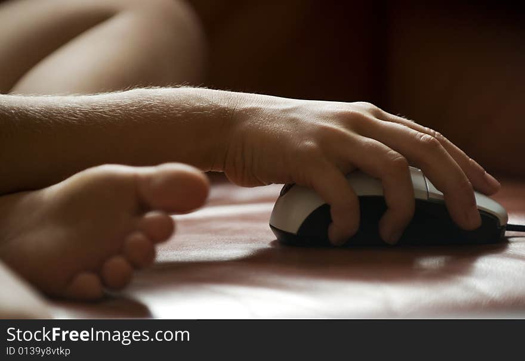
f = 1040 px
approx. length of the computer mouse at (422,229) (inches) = 4.7
